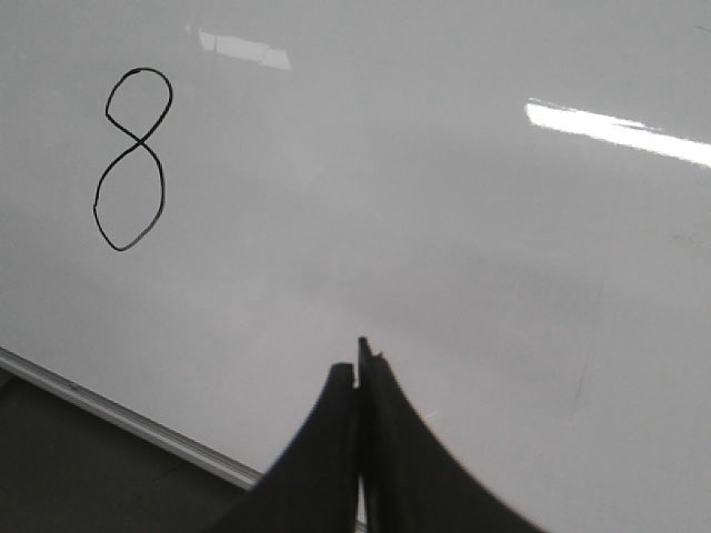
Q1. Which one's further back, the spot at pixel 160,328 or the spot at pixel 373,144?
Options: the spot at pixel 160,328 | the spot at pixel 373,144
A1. the spot at pixel 160,328

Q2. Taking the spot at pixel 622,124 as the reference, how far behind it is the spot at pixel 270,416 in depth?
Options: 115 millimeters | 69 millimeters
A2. 115 millimeters

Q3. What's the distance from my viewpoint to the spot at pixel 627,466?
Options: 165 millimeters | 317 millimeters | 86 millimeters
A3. 317 millimeters

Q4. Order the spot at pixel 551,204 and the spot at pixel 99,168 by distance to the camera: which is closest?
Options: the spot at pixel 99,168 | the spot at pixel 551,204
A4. the spot at pixel 551,204

